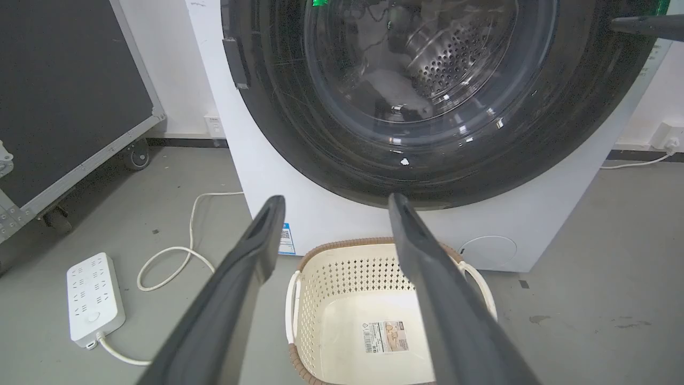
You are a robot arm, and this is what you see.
<question>Which is nearest the camera out of the point at [406, 73] and the point at [99, 176]?</question>
<answer>The point at [406, 73].</answer>
<question>Checking: how far is the point at [165, 145] from my camera right now (m)?</question>
<answer>1.193 metres.</answer>
<question>Of the point at [108, 366] and the point at [219, 193], which lies nearer to the camera?</question>
<answer>The point at [108, 366].</answer>
